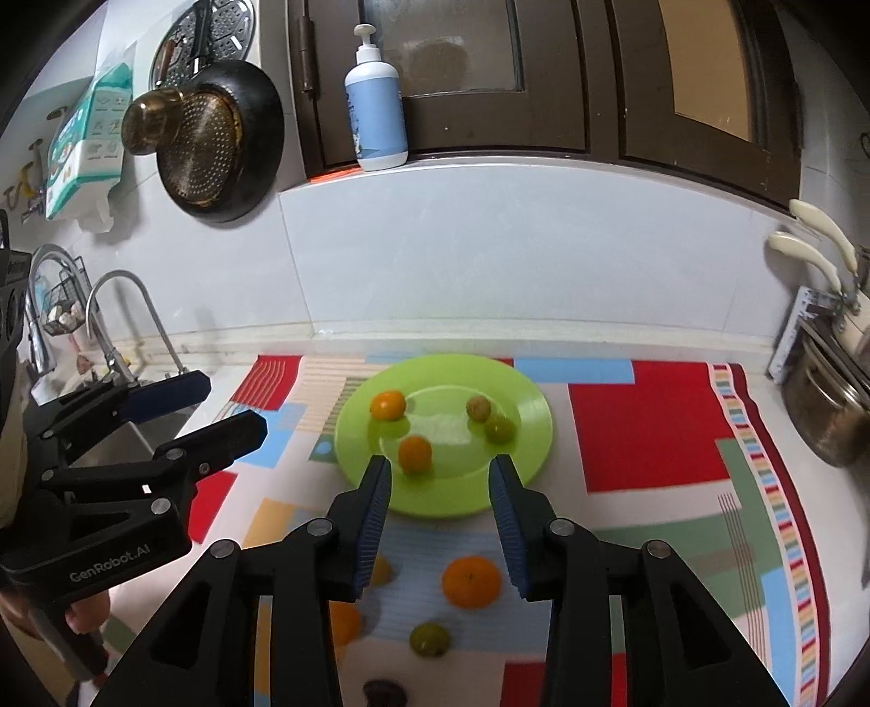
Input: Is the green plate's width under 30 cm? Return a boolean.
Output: true
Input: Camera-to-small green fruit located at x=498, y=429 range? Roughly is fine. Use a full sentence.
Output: The distance from the camera to the small green fruit located at x=498, y=429 comes out to 31 cm.
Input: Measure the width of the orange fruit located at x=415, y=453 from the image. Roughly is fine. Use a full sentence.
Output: Side to side, the width of the orange fruit located at x=415, y=453 is about 3 cm.
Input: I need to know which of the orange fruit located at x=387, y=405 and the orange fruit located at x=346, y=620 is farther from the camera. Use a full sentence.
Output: From the camera's viewpoint, the farther of the orange fruit located at x=387, y=405 and the orange fruit located at x=346, y=620 is the orange fruit located at x=387, y=405.
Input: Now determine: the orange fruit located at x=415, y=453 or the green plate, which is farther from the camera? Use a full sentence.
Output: Of the pair the orange fruit located at x=415, y=453 and the green plate, the one farther out is the green plate.
